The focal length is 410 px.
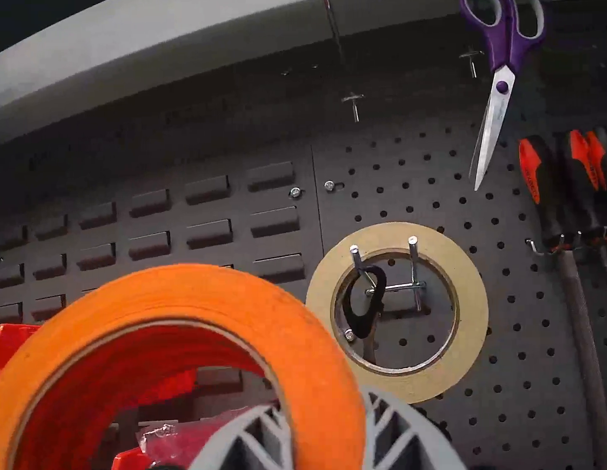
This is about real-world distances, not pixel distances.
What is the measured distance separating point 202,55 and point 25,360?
64.2 cm

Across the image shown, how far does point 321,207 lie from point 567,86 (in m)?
0.280

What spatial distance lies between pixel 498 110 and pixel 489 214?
10.1 centimetres

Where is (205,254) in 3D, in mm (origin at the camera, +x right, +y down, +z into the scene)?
(-104, 19, 433)

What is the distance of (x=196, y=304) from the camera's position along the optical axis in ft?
0.391

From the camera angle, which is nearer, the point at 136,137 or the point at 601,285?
the point at 601,285

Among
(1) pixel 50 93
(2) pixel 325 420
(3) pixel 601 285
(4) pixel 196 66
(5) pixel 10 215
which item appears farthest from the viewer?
(1) pixel 50 93

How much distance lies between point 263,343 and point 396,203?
0.311 meters

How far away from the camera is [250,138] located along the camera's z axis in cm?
46.0

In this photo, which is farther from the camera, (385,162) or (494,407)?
(385,162)

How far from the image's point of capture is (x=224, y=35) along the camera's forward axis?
66.4 centimetres

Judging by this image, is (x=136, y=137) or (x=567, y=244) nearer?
(x=567, y=244)

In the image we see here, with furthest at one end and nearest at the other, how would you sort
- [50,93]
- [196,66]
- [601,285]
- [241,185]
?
[50,93] > [196,66] > [241,185] > [601,285]

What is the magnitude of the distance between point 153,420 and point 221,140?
311 mm

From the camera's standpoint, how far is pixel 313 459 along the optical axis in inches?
3.59

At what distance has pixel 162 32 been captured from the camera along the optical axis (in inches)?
27.62

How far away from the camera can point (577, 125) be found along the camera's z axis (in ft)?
1.227

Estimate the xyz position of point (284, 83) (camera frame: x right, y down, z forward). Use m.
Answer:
(-0.022, -0.172, 0.470)

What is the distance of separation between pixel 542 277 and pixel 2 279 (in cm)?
62.8

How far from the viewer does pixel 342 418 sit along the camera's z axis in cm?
9.7

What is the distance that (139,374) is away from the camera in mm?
136

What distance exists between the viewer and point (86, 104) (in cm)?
69.9

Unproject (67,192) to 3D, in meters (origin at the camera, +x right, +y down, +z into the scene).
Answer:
(-0.297, -0.058, 0.508)
